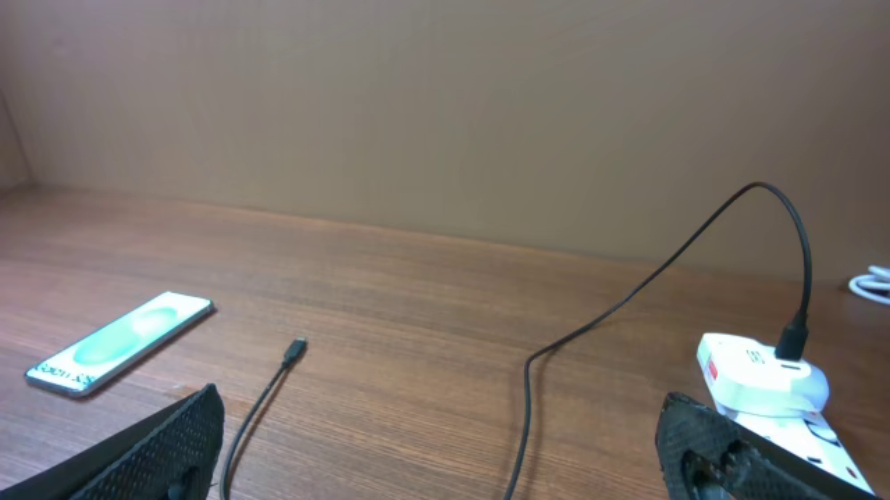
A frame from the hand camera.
Prompt: To retreat from the phone at pixel (73,374), should a gripper at the image's centre head right or left in the picture?
Response: Right

Prompt: If the robot turned its wrist camera as little as possible so that the white adapter at pixel (765,386) just slipped out of view, would it turn left or right?
Response: Left

Prompt: If the arm adds an item to the right end of the row formed by the white adapter at pixel (765,386) and the phone at pixel (73,374), which one does it go next to, the phone at pixel (73,374) or the white adapter at pixel (765,386)?
Response: The white adapter

